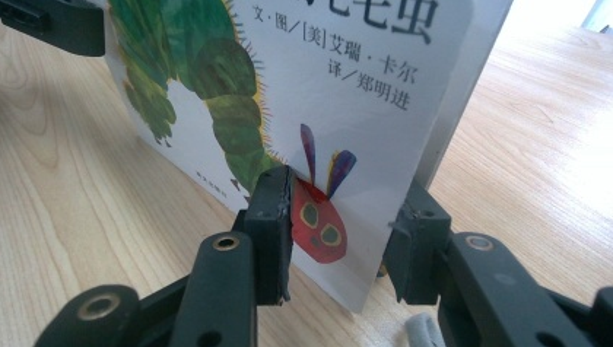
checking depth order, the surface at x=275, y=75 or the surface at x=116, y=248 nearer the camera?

the surface at x=275, y=75

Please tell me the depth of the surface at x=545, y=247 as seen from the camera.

155 mm

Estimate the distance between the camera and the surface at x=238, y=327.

49 mm

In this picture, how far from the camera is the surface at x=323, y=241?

101 mm

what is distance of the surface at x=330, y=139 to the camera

76 mm

